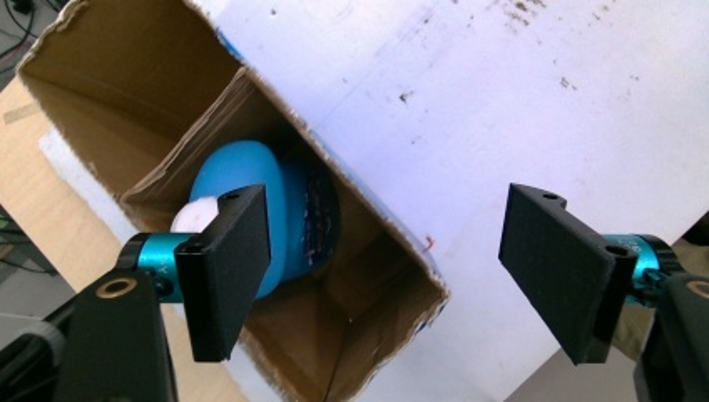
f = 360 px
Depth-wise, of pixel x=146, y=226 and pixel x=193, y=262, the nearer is pixel x=193, y=262.
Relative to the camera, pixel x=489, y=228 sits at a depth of 33 cm.
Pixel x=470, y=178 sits 33 cm from the camera.
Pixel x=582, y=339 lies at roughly 7 cm from the camera.
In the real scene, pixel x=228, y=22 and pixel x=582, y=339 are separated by 39 cm, point to point.
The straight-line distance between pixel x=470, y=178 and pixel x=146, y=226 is 26 cm.
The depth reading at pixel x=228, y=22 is 36 cm.
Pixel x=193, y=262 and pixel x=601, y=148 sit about 36 cm from each other.
